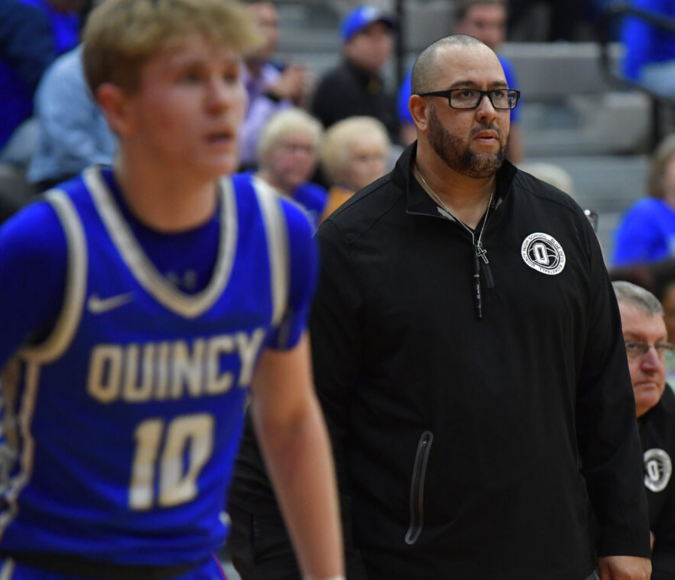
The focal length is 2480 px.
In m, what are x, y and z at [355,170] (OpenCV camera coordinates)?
(0.08, -0.54, 11.16)

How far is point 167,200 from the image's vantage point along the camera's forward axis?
323 cm

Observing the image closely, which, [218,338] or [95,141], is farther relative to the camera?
[95,141]

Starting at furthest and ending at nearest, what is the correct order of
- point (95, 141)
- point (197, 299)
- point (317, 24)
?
point (317, 24)
point (95, 141)
point (197, 299)

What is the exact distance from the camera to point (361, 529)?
5218mm

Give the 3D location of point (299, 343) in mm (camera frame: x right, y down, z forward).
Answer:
(-55, 77, 3578)

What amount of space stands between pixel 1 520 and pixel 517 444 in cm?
185

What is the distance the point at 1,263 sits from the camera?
3.09 meters

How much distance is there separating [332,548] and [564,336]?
5.48 feet

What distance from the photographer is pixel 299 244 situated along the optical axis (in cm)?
350

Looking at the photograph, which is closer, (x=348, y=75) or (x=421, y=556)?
(x=421, y=556)

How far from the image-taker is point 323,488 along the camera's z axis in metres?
3.59

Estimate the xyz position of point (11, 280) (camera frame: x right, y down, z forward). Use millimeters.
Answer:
(-406, -11, 3083)

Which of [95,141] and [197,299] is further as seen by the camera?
[95,141]

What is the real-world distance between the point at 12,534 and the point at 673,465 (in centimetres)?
345

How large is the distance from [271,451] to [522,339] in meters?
1.52

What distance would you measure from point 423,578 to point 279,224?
1768 millimetres

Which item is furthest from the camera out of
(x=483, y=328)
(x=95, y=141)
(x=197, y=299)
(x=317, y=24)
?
(x=317, y=24)

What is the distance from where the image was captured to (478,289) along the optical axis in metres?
5.06

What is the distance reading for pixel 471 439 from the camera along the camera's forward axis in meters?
5.01

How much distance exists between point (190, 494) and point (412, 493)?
1708 millimetres

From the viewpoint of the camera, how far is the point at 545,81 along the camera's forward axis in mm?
18024

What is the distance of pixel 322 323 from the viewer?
513cm
